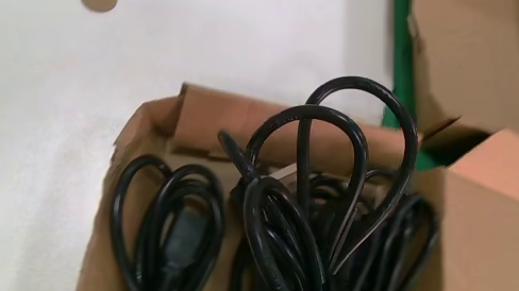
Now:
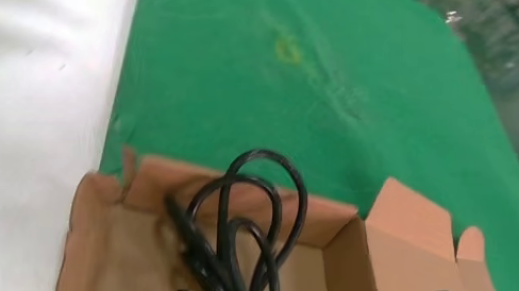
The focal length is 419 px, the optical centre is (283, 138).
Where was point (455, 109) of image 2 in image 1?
out of view
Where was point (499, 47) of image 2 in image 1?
out of view
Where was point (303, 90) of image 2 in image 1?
out of view
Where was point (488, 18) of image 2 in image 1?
out of view
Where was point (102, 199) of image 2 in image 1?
out of view
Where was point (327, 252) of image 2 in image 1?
out of view
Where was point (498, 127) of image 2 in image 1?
out of view
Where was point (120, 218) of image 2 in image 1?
out of view
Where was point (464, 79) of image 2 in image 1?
out of view
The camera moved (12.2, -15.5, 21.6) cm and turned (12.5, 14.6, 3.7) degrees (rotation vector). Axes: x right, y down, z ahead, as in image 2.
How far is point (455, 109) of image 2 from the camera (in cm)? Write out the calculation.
In image 1: out of view, so can't triangulate
Depth by eye ≈ 63.5 cm
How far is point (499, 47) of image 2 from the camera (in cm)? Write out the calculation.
In image 1: out of view, so can't triangulate
Depth by eye ≈ 345.6 cm
